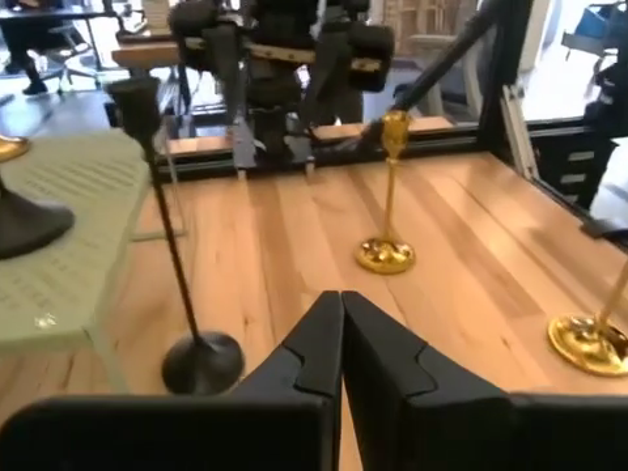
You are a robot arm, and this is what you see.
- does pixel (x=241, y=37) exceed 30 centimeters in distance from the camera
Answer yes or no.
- Yes
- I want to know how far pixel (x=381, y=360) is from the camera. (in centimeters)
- 6.9 centimeters
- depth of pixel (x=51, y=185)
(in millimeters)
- 356 millimeters
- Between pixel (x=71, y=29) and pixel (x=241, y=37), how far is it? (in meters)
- 3.793 meters
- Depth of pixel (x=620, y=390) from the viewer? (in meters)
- 0.338 meters
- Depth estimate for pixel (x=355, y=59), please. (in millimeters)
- 361 millimeters
